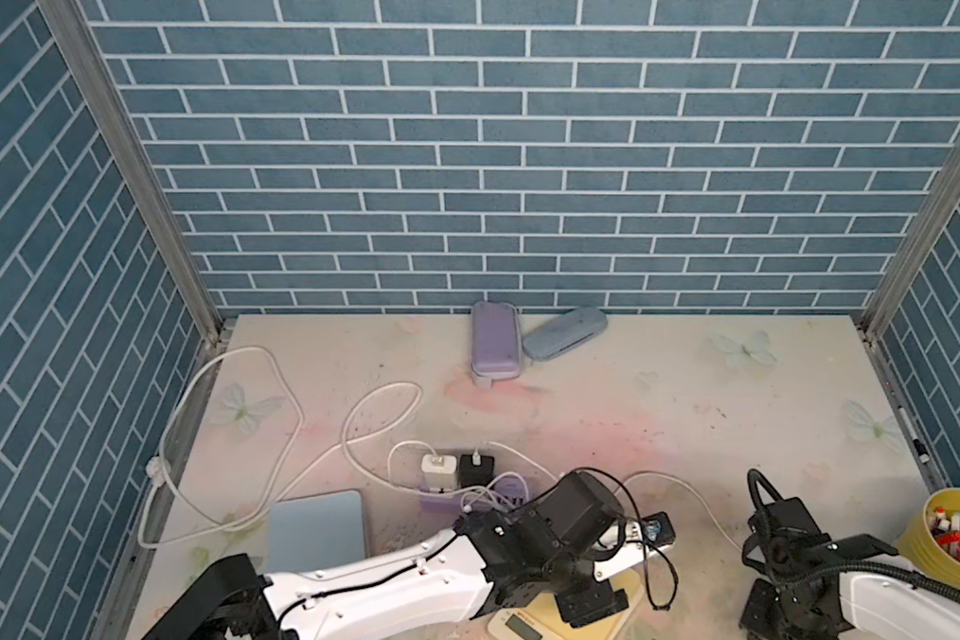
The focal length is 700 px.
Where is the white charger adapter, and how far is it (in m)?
(441, 471), 0.939 m
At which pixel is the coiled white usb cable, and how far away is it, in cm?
(435, 455), 92.5 cm
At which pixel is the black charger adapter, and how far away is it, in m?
(471, 474), 0.950 m
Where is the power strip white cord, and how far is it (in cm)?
(283, 481), 101.7 cm
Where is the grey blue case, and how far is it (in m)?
(575, 328), 1.198 m
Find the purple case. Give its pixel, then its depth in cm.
(496, 342), 117.6 cm
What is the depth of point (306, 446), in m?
1.063
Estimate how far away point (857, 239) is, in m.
1.145
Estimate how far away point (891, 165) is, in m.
1.038
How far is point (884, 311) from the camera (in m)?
1.241
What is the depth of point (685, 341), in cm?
121.7
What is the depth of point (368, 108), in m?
0.963
